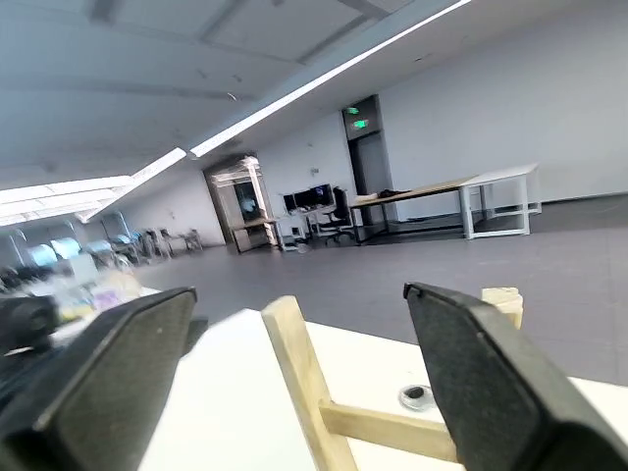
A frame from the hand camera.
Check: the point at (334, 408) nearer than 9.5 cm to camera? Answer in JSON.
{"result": false}
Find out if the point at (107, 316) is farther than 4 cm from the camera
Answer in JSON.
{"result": true}
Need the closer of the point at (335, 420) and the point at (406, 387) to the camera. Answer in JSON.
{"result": "point at (335, 420)"}
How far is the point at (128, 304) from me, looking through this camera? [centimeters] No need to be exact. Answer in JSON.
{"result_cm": 7}
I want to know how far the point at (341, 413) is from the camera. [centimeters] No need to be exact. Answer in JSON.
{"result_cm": 20}
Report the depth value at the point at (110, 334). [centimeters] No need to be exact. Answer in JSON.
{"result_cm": 6}
